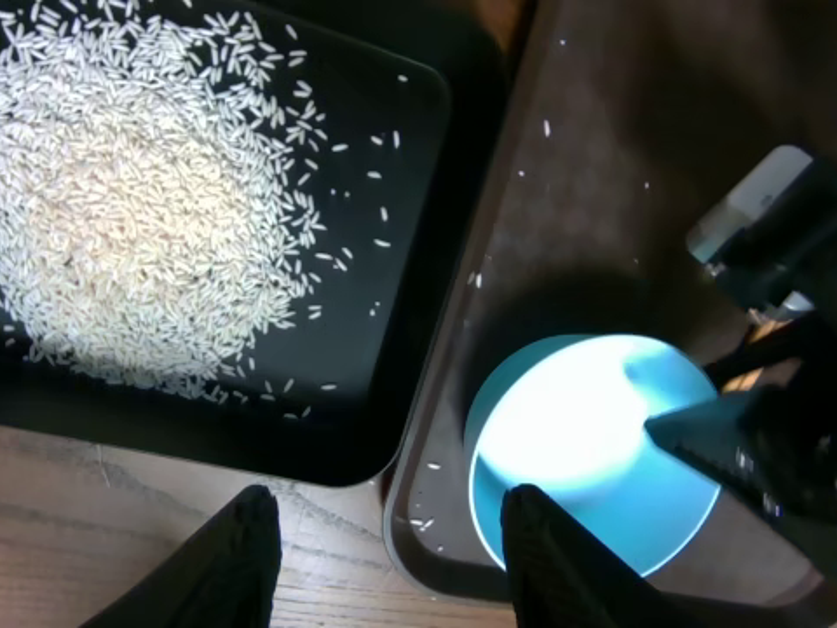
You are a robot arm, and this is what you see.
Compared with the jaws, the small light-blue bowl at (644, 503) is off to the right.
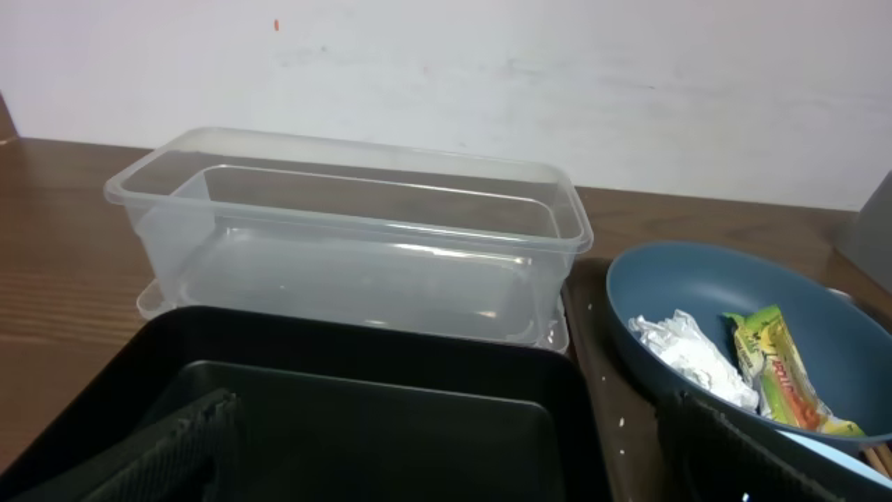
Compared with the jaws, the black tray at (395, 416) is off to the left.
